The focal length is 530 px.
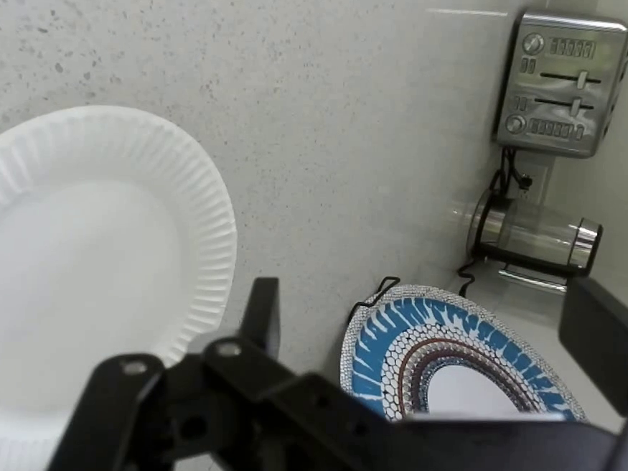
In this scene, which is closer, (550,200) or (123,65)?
(123,65)

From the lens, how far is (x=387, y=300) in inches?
28.60

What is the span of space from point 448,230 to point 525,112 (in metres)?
0.27

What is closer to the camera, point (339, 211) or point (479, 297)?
point (339, 211)

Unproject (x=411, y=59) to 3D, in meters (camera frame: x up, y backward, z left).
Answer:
(0.204, -0.610, -0.113)

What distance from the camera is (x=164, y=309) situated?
36.3 centimetres

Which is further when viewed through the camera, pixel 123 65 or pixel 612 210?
pixel 612 210

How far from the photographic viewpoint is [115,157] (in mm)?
289

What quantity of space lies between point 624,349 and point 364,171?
47.0 cm

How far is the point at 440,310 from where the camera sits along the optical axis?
772mm

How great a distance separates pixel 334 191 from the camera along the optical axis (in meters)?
0.54

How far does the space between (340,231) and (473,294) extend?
0.59 m

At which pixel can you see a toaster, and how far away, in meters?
(566, 90), 0.952 meters

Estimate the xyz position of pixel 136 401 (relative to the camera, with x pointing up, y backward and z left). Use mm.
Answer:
(-30, -97, 32)

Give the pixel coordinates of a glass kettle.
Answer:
(537,236)

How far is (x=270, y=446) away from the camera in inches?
3.80

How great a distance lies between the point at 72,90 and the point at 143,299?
0.14m

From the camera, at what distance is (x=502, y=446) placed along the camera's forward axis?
3.47 inches

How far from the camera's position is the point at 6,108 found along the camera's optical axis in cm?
23.7
